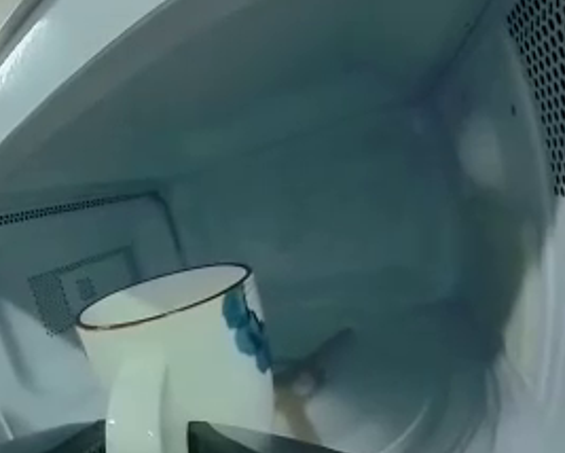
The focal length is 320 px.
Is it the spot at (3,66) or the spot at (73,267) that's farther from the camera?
the spot at (73,267)
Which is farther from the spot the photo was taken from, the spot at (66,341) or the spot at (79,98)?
the spot at (66,341)
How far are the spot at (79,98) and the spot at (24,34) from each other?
2.7 cm
